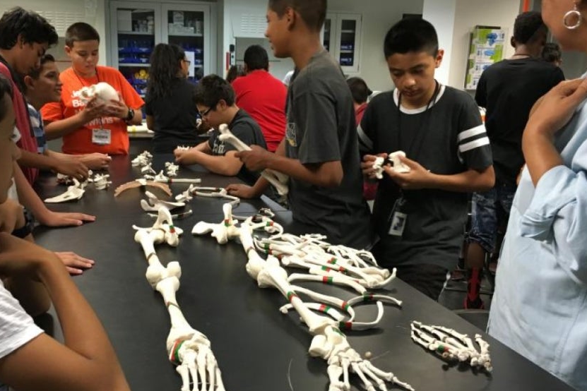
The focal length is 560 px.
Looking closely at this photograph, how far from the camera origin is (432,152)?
210 centimetres

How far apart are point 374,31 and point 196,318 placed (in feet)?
28.1

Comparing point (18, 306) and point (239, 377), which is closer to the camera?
point (18, 306)

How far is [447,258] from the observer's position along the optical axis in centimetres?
202

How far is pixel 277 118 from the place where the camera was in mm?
4333

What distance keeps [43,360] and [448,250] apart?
1.56 m

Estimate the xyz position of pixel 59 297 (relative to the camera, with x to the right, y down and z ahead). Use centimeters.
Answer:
(-42, 18, 97)

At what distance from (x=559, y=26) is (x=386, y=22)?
27.6 feet

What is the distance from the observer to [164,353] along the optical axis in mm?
1079

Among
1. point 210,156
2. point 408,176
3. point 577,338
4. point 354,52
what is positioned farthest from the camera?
point 354,52

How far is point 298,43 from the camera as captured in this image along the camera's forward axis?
88.8 inches

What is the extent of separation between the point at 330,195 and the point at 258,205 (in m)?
0.41

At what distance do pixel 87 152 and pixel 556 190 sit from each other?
2.91 meters

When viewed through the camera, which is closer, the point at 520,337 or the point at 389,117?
the point at 520,337

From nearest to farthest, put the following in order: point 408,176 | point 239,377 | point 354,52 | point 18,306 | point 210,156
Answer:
point 18,306 → point 239,377 → point 408,176 → point 210,156 → point 354,52

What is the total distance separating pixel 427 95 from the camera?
2.10 metres

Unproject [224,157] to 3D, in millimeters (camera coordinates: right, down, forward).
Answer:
(-383, -208, 3054)

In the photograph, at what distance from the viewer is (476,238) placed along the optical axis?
3.60 metres

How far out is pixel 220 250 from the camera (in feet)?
5.78

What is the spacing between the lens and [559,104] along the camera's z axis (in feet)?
4.11

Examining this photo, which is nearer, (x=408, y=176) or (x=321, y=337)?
(x=321, y=337)

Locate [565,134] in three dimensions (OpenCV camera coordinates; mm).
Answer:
(594, -133, 1282)

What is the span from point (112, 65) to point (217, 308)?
22.6 ft
